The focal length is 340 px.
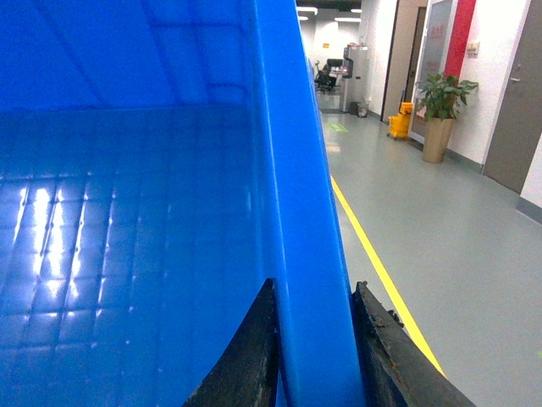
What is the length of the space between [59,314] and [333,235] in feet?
0.715

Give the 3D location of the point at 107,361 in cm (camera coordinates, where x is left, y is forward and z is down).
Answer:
(10.2, 20.7, 9.2)

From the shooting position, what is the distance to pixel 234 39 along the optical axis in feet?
0.728

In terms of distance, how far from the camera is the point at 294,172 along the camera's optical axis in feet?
0.291

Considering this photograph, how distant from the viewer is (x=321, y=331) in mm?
73

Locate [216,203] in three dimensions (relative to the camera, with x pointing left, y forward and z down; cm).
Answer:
(4.4, 25.0, -0.6)

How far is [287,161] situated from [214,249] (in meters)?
0.160

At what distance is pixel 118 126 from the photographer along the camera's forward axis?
281 millimetres

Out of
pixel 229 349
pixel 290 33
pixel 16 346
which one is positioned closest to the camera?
pixel 229 349

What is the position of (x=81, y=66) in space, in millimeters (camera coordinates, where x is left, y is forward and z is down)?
(142, 248, -106)

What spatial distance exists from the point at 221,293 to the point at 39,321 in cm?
11.8

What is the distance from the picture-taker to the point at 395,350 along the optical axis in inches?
2.73

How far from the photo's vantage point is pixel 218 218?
247 millimetres

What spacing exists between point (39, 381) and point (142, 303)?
0.230 ft

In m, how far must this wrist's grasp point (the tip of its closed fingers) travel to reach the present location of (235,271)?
0.137

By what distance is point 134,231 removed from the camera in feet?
0.793

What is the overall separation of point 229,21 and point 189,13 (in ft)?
0.080

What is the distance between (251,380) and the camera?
0.206 feet

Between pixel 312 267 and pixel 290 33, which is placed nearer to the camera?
pixel 312 267

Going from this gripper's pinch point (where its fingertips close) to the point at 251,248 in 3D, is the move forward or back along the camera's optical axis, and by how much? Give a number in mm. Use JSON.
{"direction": "forward", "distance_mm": 138}

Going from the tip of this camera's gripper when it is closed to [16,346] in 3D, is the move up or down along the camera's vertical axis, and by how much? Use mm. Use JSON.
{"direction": "down", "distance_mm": 62}

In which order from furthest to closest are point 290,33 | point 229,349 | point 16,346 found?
point 16,346 → point 290,33 → point 229,349

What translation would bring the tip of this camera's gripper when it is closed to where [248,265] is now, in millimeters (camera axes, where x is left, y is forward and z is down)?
(28, 133, 15)

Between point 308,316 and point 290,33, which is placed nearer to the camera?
point 308,316

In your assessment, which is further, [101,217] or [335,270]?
[101,217]

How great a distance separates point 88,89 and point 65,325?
0.583 feet

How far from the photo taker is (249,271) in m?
0.232
